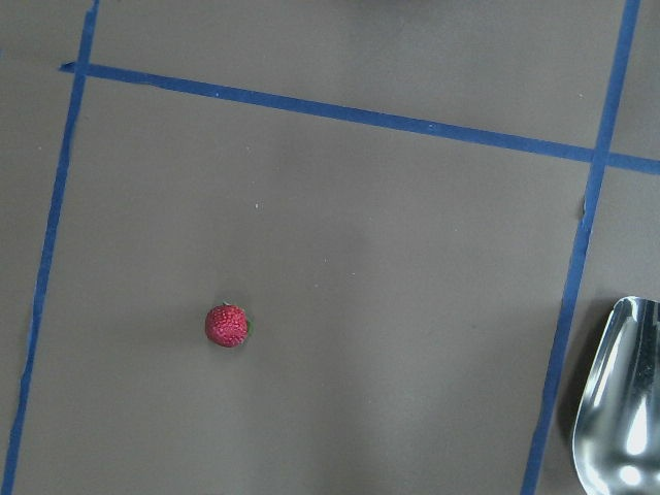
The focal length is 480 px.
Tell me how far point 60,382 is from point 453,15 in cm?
41.4

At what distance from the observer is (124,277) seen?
374mm

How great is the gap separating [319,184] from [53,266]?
0.222 meters

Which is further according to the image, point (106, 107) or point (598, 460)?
point (106, 107)

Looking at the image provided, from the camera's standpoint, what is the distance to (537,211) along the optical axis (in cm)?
34.6

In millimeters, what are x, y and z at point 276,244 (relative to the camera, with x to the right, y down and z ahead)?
(-41, -1, 363)

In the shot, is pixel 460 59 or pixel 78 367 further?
pixel 78 367

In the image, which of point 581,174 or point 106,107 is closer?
point 581,174

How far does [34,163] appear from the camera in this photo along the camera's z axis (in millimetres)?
379

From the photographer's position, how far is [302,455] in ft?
1.195

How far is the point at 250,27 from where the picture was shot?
0.362 metres

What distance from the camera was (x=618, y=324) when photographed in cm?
33.5

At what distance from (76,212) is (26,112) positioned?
0.090 metres

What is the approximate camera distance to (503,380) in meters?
0.350

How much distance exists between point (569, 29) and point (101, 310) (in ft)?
1.346

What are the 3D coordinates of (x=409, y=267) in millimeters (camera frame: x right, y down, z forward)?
(59, 16, 355)

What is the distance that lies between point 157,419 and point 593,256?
0.351 meters

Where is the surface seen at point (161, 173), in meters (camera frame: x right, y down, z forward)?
(-0.132, -0.056, 0.370)

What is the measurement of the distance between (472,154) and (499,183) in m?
0.029

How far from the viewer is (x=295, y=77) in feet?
1.181

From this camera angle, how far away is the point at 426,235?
13.91 inches
